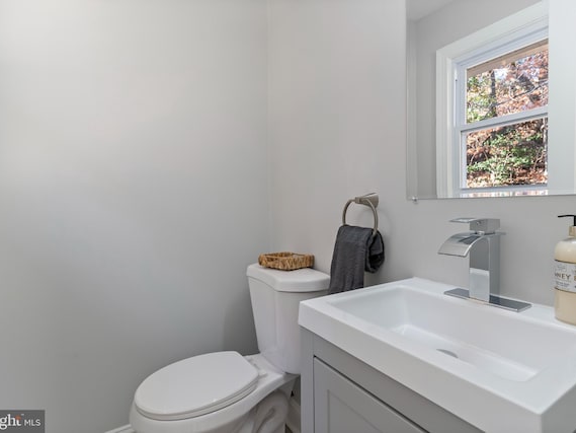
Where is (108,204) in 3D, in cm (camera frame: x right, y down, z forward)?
(-79, -5, 139)

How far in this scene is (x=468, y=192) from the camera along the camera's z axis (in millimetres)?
823

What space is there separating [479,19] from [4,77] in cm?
164

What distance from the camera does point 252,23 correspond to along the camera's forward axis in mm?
1712

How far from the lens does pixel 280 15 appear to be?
1633 millimetres

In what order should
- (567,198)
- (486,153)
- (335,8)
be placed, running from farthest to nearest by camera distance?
1. (335,8)
2. (486,153)
3. (567,198)

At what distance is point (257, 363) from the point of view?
1321 mm

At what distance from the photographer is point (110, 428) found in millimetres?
1377

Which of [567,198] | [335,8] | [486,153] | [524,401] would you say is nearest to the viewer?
[524,401]

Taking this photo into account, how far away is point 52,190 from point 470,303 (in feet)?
5.04

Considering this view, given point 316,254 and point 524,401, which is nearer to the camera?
point 524,401

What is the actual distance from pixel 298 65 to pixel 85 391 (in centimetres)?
174

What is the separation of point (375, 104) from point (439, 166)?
1.07 ft

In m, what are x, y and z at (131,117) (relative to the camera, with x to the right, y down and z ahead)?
(-0.71, -0.45, 1.42)

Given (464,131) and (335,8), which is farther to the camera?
(335,8)

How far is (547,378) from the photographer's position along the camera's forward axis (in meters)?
0.40

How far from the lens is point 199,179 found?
1.57 metres

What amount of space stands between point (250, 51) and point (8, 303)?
159 cm

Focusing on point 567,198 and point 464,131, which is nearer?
point 567,198

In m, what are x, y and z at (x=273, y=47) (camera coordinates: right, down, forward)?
(-0.08, -0.93, 1.71)

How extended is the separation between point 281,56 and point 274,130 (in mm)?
380

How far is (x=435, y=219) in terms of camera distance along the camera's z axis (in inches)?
34.9

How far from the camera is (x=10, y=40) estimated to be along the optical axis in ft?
4.02
